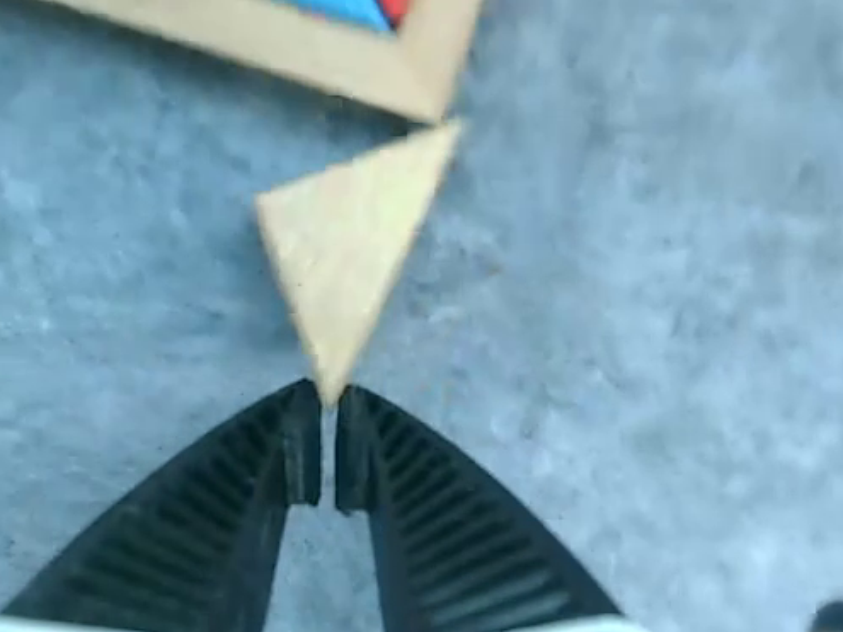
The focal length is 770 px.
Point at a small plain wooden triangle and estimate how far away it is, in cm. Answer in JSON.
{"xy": [348, 246], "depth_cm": 11.0}
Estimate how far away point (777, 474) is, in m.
0.136
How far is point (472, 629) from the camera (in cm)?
7.9
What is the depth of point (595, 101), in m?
0.115
